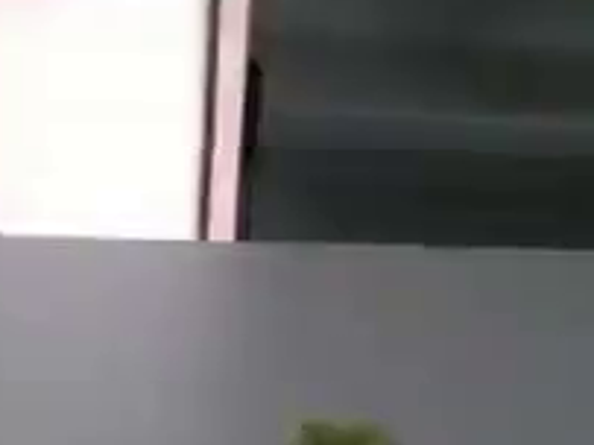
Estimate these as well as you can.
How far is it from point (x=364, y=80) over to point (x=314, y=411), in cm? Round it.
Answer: 86
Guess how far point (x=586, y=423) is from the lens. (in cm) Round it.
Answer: 38
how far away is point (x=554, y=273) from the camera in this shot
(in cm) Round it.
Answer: 53
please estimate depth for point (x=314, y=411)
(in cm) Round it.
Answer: 37
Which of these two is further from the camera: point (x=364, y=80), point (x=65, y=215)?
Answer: point (x=65, y=215)
